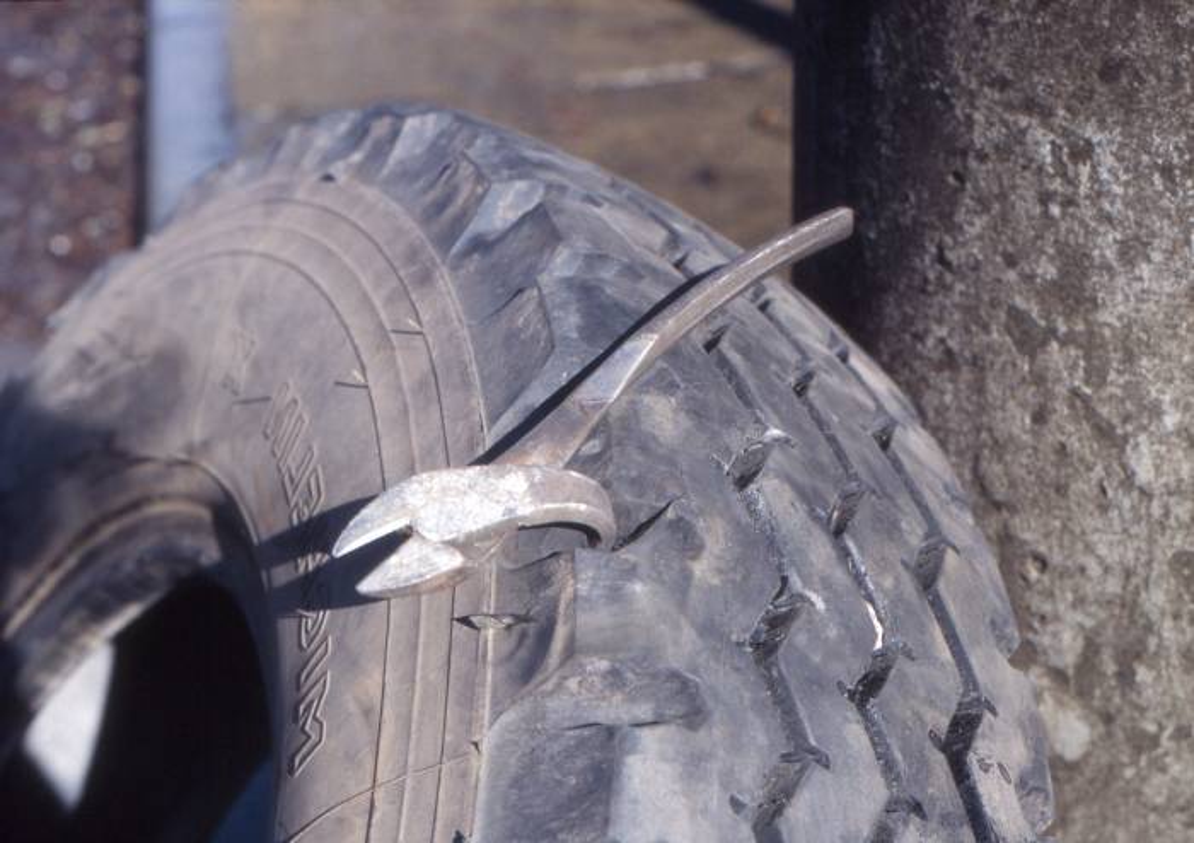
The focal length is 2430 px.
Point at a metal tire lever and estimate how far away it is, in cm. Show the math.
Location: (538, 459)
Opposite edges: (364, 593), (845, 209)
Apparent span = √((845 - 364)² + (593 - 209)²) = 615 px
Physical span ≈ 25.0 cm
Distance from the camera = focal length · physical span / apparent span = 2430 · 25.0 / 615 = 98.8 cm
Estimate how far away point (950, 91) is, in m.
1.182
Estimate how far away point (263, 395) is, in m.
1.272
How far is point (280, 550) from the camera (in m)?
1.187
